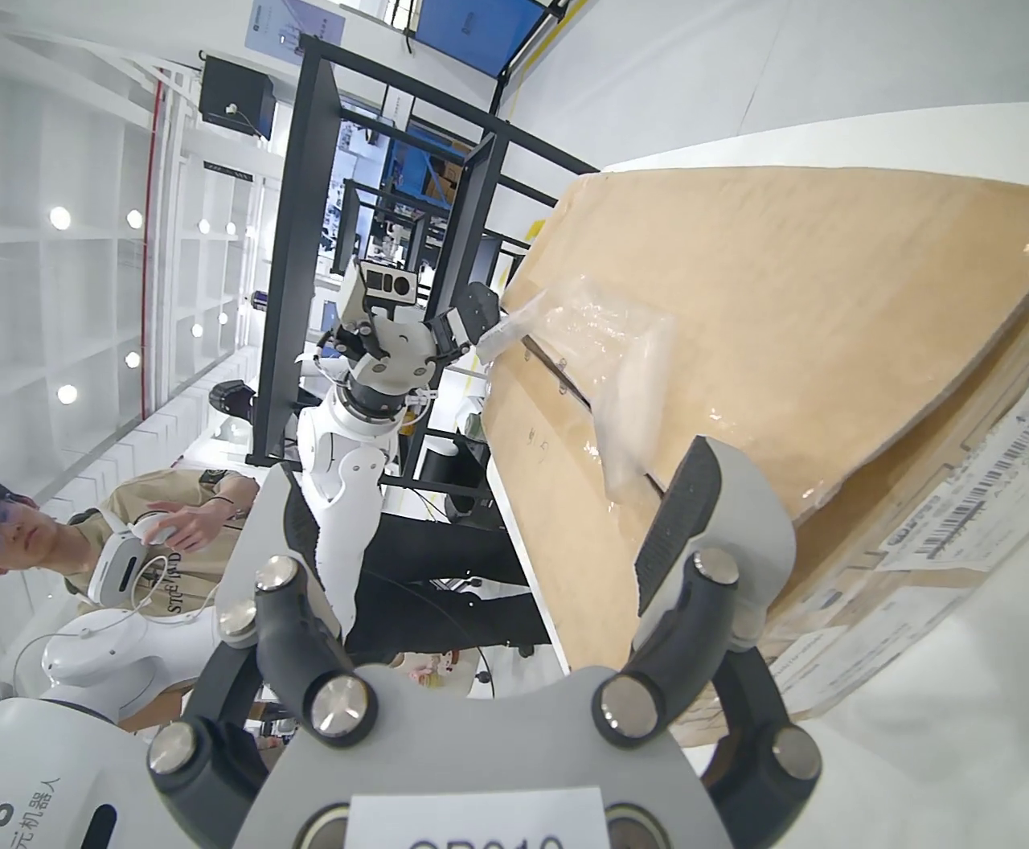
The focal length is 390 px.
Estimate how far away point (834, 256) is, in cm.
11.5
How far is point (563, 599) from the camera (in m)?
0.21
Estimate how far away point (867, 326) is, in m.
0.10
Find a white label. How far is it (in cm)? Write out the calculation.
Position in the image: (534, 818)
Opposite edges: (349, 818), (604, 818)
Apparent span = 604 - 349 = 255 px
Actual span ≈ 3.7 cm
Distance from the camera = focal length · actual span / apparent span = 390 · 3.7 / 255 = 5.7 cm
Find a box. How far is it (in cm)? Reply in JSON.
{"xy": [852, 337], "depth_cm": 10.6}
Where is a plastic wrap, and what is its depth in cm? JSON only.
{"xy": [608, 343], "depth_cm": 19.9}
